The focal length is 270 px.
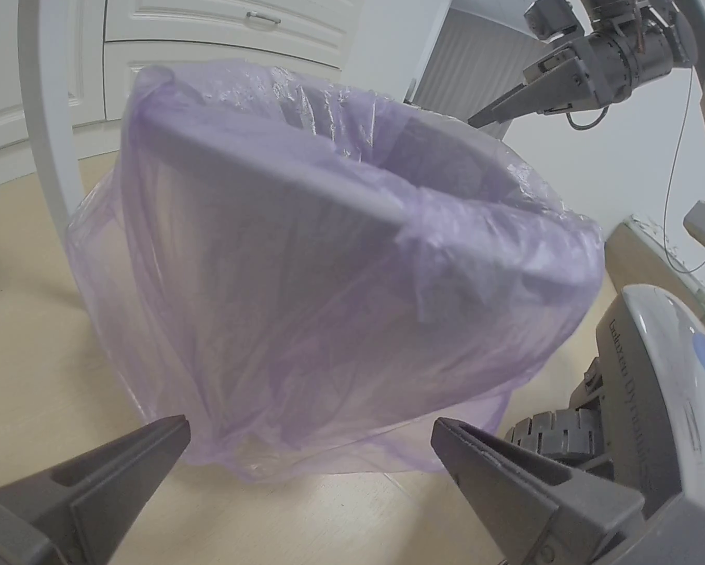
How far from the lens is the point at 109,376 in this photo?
18.3 centimetres

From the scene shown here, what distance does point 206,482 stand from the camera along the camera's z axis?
0.539 ft

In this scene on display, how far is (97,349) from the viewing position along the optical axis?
193 mm

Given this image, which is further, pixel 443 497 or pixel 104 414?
pixel 443 497

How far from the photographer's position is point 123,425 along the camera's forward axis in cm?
16.2

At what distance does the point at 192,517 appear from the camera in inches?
5.52

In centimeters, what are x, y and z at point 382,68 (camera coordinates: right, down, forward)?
(28.4, -161.0, 173.3)

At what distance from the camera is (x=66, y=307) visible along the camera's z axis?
200mm

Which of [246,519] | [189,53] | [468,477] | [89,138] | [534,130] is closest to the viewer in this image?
[468,477]

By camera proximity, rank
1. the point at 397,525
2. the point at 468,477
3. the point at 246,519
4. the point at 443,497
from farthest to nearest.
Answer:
the point at 443,497 → the point at 397,525 → the point at 246,519 → the point at 468,477

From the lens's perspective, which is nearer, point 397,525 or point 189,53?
point 397,525

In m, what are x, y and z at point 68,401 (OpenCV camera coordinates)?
(-0.253, 0.110, 0.147)

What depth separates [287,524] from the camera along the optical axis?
0.165m

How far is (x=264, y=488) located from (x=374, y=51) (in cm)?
226.4

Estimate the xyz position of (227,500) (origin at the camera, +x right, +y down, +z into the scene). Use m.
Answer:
(-0.093, 0.176, 0.162)

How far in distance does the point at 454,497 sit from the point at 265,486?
7.51 inches

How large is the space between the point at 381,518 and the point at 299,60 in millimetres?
1060

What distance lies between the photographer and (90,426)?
14.5 cm

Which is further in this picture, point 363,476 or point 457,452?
point 363,476

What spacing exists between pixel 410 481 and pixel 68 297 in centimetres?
43.3

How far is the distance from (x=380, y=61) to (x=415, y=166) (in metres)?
2.109

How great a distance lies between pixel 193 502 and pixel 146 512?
40mm

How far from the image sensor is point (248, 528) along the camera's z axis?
0.496 feet
